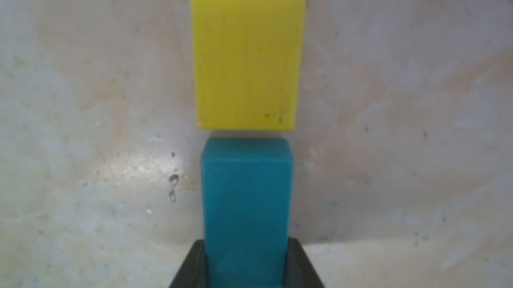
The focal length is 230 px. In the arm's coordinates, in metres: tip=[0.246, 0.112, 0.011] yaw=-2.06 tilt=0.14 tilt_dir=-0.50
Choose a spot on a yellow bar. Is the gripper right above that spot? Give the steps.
Yellow bar: at (248, 17)
Going straight down, the gripper lands at: (249, 245)
Gap right in the picture ≈ -0.001 m
Gap up in the picture ≈ 0.081 m
Picture right, in the arm's axes = (cos(yaw), sin(yaw)) = (cos(-2.06), sin(-2.06)) = (-0.470, -0.883)
Picture up, in the arm's axes = (-sin(yaw), cos(yaw)) = (0.883, -0.470)
Move = gap right × picture right + gap up × picture up = -0.001 × (-0.470, -0.883) + 0.081 × (0.883, -0.470) = (0.072, -0.037) m
Target = tip + move = (0.246, 0.112) + (0.072, -0.037) = (0.318, 0.075) m
Distance to move = √(0.072² + (-0.037)²) = 0.081 m
Lined up (within 0.02 m)? 0.081 ≥ 0.02, so no
